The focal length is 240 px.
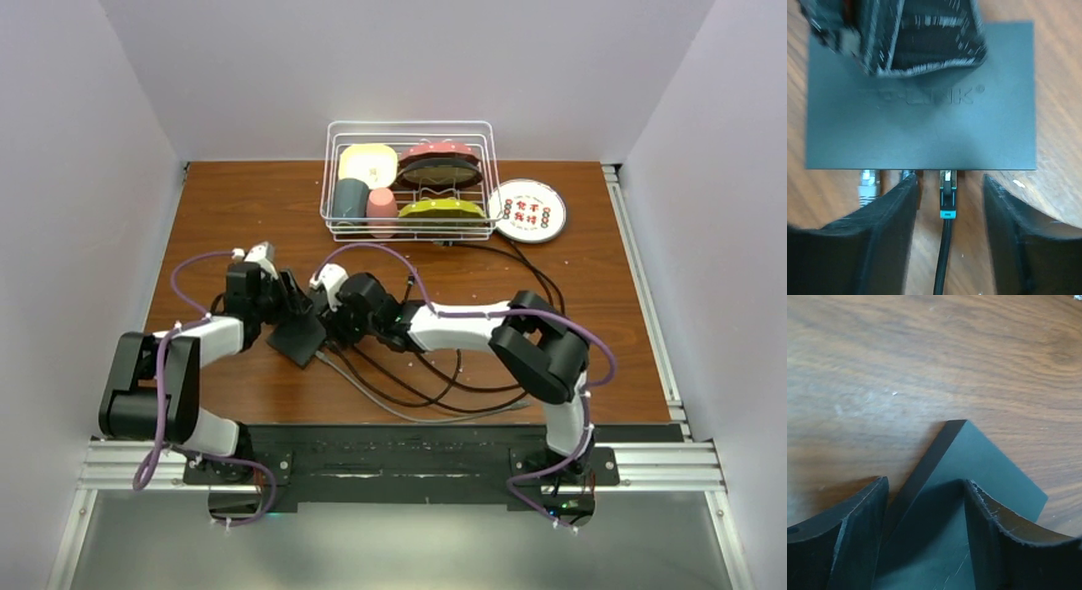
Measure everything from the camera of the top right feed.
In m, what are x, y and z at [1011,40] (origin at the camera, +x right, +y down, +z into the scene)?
(0.050, -0.070, 0.156)

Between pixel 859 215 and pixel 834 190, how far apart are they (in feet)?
0.398

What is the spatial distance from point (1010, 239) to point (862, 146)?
0.120 meters

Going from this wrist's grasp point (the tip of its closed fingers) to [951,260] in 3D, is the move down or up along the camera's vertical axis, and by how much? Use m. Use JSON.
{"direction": "down", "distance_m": 0.065}

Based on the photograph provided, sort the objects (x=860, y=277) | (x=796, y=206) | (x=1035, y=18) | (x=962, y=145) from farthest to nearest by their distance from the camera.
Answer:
(x=796, y=206), (x=1035, y=18), (x=962, y=145), (x=860, y=277)

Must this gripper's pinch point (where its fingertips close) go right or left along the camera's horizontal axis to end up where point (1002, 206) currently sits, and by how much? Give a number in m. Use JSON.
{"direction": "right", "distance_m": 0.019}

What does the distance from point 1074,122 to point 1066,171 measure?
0.036 meters

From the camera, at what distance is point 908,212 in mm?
123

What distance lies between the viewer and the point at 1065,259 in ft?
0.149

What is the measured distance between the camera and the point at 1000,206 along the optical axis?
0.096m

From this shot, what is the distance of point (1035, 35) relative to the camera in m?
0.179

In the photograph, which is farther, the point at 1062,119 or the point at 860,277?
the point at 1062,119

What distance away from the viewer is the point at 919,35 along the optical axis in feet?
0.383

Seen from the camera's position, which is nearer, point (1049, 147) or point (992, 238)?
point (992, 238)

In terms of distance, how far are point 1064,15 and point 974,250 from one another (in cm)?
19.0

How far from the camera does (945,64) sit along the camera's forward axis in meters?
0.137

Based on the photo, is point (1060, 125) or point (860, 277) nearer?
point (860, 277)

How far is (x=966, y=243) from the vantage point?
0.585 ft

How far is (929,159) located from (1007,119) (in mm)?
58

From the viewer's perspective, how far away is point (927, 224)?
18.3cm

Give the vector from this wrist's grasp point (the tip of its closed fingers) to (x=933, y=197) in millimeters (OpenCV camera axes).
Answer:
(-9, 18, 35)

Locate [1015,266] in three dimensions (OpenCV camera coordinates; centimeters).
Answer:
(2.5, 3.6, 7.2)

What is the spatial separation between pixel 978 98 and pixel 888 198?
90mm

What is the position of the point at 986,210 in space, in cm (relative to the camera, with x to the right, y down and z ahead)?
(2.8, 3.4, 13.0)

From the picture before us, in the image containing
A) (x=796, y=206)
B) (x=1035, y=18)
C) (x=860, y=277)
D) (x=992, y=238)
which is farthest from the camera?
(x=796, y=206)

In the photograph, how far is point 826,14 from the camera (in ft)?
0.300

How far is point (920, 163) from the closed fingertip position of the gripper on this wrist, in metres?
0.024
